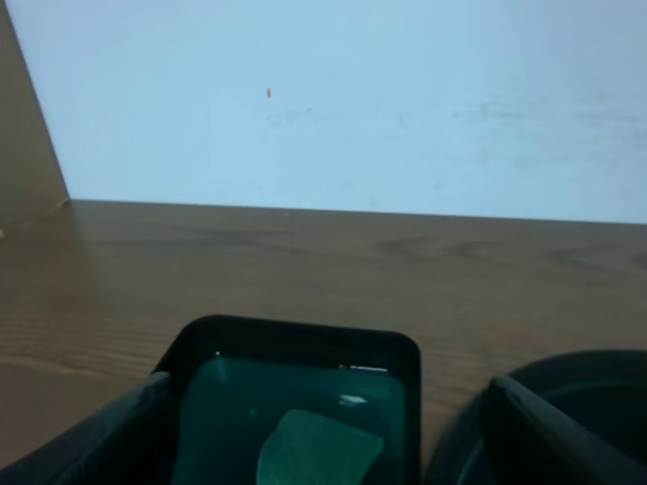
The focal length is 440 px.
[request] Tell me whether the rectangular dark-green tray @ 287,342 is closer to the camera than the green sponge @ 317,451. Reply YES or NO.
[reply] NO.
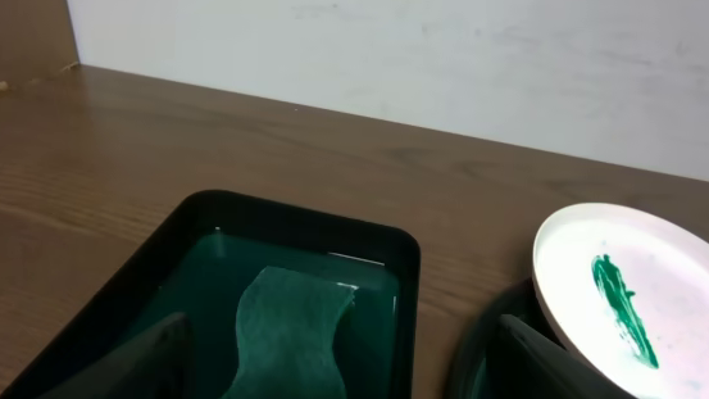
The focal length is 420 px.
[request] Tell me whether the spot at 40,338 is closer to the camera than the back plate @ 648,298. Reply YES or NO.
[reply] YES.
